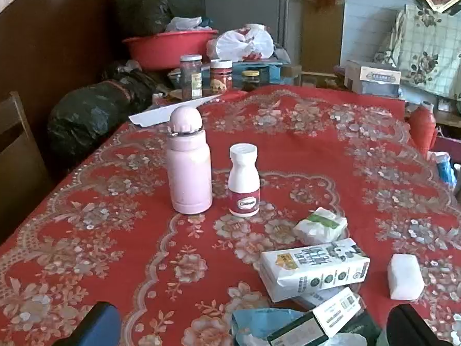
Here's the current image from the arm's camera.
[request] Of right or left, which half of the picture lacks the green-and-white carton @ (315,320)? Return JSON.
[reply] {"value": "left"}
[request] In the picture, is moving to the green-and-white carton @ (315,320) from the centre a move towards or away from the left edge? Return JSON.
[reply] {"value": "away from"}
